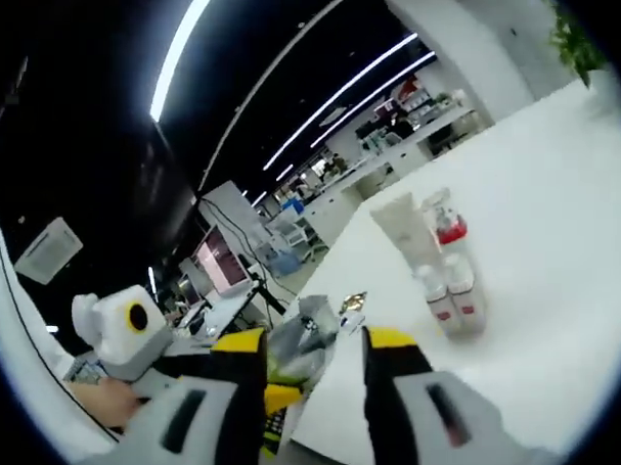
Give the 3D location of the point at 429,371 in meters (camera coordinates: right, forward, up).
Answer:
(0.045, 0.060, -0.053)

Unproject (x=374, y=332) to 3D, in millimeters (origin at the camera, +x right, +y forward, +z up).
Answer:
(32, 97, -51)

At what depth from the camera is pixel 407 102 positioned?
13.851 ft

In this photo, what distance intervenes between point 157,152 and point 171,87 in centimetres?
193.2

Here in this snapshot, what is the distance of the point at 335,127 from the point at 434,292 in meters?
5.724

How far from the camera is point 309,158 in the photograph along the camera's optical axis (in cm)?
516.0

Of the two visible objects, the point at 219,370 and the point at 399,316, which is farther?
the point at 399,316

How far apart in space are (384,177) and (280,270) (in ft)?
9.127

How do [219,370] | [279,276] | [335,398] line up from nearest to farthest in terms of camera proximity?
[219,370]
[335,398]
[279,276]

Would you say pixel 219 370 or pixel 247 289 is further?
pixel 247 289

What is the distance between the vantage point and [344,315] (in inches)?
17.47

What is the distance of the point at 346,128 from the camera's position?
5.200 m

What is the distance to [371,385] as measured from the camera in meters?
0.071

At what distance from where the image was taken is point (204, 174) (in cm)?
384.6

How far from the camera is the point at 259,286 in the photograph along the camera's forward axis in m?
0.678

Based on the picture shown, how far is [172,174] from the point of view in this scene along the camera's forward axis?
0.501m

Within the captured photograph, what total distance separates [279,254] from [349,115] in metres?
3.963

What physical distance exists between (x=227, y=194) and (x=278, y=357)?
5.309 metres

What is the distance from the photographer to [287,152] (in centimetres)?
521.5

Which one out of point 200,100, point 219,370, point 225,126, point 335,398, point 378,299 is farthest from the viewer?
point 225,126

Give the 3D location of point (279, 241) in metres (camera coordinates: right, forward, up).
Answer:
(-0.567, 3.937, -0.169)

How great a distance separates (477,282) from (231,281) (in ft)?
2.486

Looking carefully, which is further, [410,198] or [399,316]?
[399,316]
